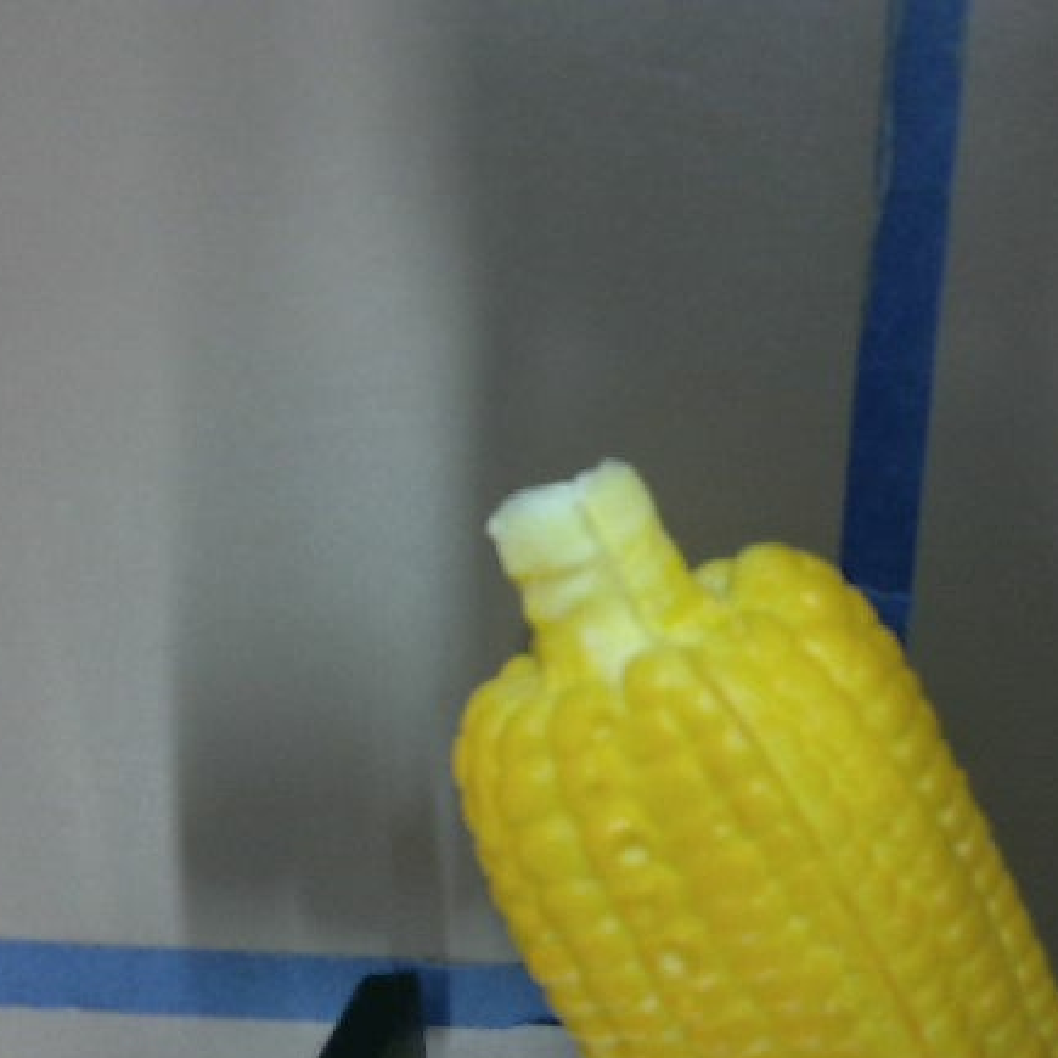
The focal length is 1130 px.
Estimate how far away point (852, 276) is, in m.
0.15
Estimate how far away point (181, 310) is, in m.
0.15
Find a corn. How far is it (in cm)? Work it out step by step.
Location: (752, 888)
Edges: (530, 968), (954, 767)
Apparent size = √((954 - 530)² + (968 - 767)²) = 469 px
Physical size ≈ 5.0 cm
Depth = focal length × physical size / apparent size = 1130 × 5.0 / 469 = 12.0 cm
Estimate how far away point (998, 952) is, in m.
0.12
